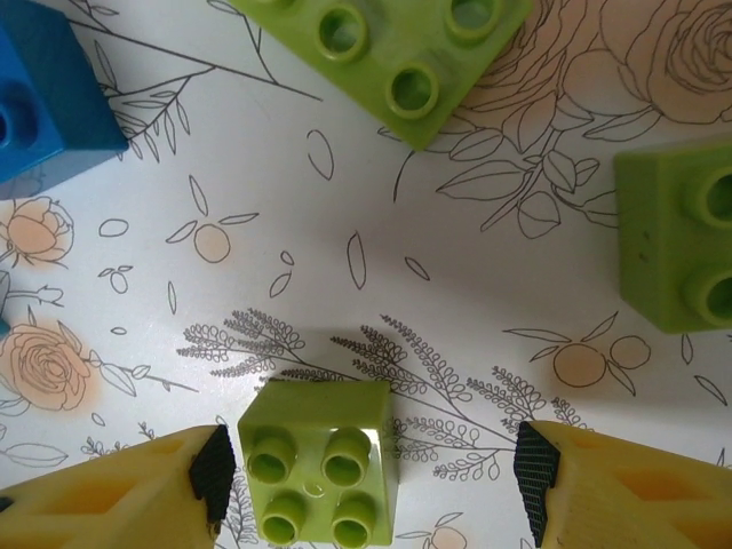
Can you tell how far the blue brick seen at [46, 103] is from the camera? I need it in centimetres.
It's about 8.3 cm away.

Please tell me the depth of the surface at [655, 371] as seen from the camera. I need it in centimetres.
It's about 9.9 cm away.

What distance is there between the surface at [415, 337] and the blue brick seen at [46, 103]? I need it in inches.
Estimated: 3.5 in.

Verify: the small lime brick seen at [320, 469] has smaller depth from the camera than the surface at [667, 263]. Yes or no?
no

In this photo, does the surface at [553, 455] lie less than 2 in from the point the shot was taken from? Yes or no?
no

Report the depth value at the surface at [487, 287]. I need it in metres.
Looks like 0.099 m.

